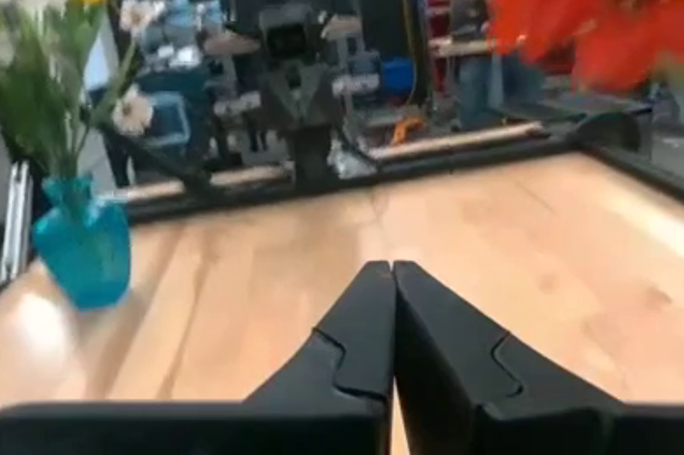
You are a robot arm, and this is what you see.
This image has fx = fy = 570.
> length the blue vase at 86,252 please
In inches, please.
5.1 in
